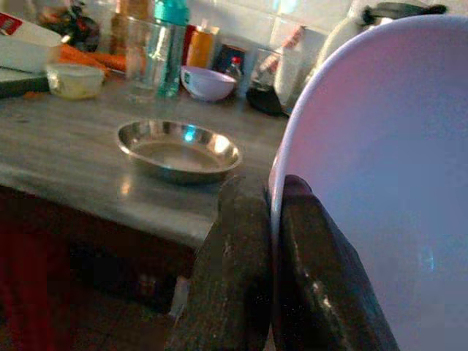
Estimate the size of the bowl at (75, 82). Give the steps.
Physical span: about 6.2 cm
Endpoints: (75, 64), (75, 99)
Apparent span = 99 - 64 = 35 px
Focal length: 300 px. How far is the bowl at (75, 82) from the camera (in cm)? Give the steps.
Depth = focal length * physical span / apparent span = 300 * 6.2 / 35 = 53.1 cm
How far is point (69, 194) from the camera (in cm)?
27.9
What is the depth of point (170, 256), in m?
0.280
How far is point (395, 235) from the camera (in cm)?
13.0
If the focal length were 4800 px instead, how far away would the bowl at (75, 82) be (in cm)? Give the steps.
Depth = focal length * physical span / apparent span = 4800 * 6.2 / 35 = 850.3 cm
